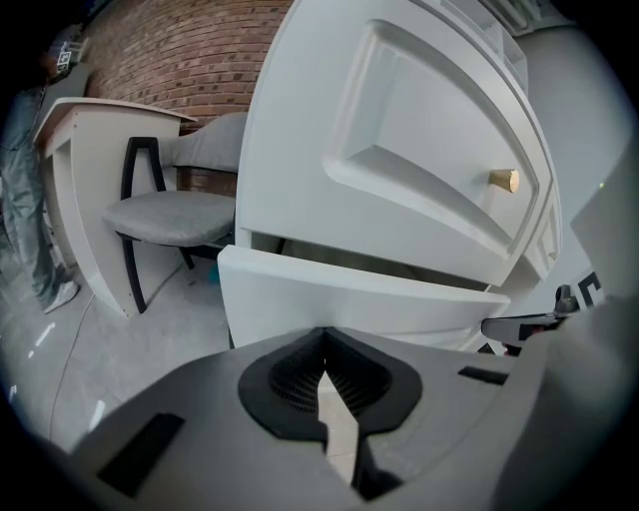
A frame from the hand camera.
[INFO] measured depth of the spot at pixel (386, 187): 9 centimeters
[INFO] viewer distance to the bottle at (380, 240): No bottle in this image
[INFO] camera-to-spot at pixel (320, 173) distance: 8 centimeters
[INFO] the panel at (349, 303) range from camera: 10 centimeters
